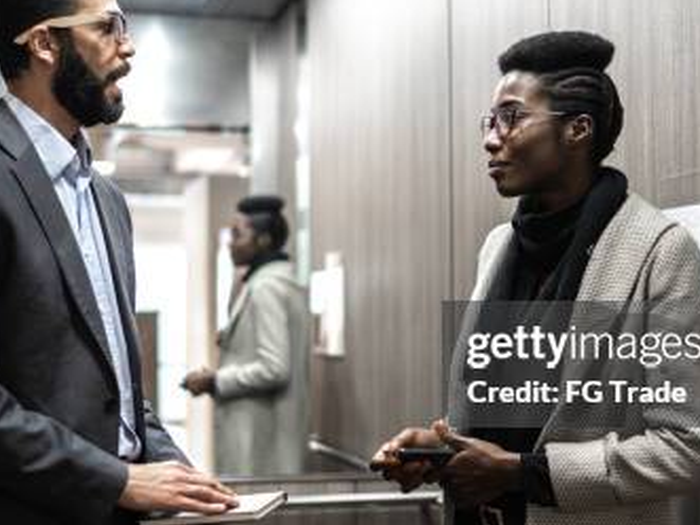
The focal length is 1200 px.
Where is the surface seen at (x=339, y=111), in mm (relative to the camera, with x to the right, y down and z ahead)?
(-32, -455, 3592)

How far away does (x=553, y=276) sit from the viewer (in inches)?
81.1

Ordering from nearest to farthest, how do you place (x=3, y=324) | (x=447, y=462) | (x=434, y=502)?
(x=3, y=324), (x=447, y=462), (x=434, y=502)

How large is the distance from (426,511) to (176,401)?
72 cm

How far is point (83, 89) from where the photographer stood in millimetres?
1978

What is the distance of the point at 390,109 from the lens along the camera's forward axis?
11.7 feet

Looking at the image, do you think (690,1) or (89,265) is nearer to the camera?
(89,265)

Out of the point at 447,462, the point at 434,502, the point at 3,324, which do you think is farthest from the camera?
the point at 434,502

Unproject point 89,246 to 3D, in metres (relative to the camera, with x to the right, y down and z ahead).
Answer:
(-0.42, -0.03, 1.93)

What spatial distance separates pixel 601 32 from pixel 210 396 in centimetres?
134

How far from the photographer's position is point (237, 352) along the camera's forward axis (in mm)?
3218

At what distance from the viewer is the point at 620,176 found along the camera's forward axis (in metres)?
2.08

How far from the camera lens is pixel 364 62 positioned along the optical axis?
361 centimetres

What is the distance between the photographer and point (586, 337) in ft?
6.51

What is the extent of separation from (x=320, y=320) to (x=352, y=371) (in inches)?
6.9

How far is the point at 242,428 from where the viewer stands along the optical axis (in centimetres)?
322

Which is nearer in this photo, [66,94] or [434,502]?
[66,94]

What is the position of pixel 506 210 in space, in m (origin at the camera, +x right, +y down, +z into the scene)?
(0.39, -0.13, 2.98)

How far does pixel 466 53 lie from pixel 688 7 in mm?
1059

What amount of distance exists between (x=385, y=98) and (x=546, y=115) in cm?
149

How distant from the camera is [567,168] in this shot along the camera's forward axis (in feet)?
6.93

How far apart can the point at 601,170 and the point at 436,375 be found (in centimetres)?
131
